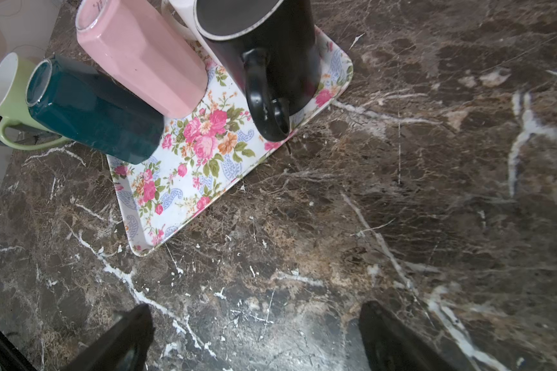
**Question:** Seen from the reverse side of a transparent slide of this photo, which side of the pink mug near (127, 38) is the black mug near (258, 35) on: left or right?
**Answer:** left

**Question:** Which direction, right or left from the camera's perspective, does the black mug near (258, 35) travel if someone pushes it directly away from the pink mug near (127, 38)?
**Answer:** right

